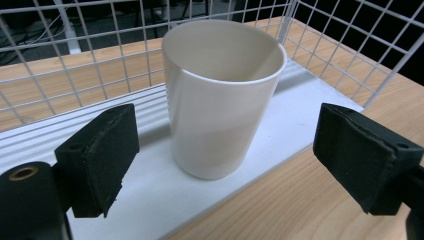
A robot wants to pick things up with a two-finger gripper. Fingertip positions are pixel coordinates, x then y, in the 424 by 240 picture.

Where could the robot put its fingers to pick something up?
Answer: [[152, 76], [286, 98]]

